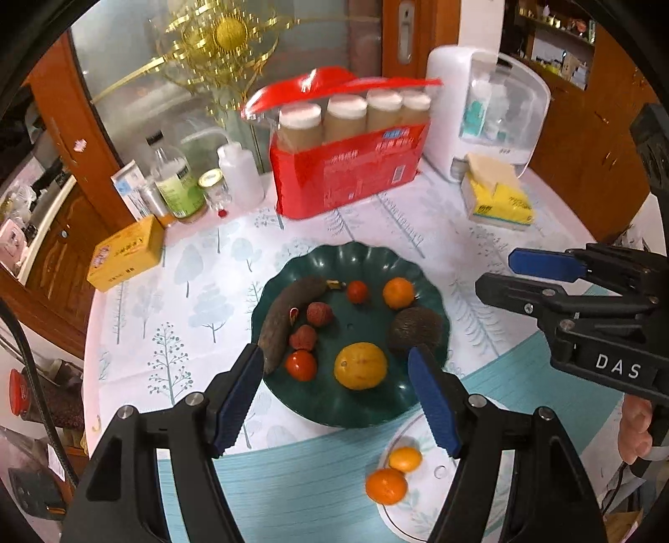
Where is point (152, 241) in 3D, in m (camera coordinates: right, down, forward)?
(-0.334, -0.077, 0.387)

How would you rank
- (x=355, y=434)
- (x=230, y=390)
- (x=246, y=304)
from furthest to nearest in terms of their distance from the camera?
(x=246, y=304), (x=355, y=434), (x=230, y=390)

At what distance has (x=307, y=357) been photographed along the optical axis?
0.275 m

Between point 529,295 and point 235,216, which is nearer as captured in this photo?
point 529,295

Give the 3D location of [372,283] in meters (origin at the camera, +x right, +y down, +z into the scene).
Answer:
(0.054, 0.001, 0.347)

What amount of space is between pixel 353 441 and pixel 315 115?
392 mm

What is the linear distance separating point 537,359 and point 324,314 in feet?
1.036

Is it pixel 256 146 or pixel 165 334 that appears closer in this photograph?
pixel 165 334

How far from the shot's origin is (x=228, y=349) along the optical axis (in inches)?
12.33

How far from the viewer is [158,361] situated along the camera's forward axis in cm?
30.3

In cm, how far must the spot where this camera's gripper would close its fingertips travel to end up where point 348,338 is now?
18.3

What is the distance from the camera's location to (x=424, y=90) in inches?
12.71

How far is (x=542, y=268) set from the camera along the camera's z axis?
0.429ft

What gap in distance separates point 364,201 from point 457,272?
0.680 ft

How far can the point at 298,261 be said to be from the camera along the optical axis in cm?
35.2

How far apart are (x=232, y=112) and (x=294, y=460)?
598mm

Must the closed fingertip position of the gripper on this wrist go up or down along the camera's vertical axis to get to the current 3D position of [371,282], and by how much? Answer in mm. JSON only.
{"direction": "up", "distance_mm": 36}

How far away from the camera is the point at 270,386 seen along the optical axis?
0.259m

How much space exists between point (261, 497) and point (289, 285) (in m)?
0.268

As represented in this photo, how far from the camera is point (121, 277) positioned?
37.7 centimetres

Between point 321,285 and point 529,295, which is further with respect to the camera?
point 321,285

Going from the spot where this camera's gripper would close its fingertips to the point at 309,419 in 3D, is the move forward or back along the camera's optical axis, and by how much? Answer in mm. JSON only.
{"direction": "forward", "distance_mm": 110}

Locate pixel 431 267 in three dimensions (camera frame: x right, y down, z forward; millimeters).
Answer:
(148, -24, 367)

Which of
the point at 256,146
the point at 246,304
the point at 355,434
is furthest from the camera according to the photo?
the point at 256,146

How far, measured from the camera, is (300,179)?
0.343 metres

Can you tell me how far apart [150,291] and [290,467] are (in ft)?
1.182

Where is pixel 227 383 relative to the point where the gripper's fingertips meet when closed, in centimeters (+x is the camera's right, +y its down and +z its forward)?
(-3.9, 0.2, -4.6)
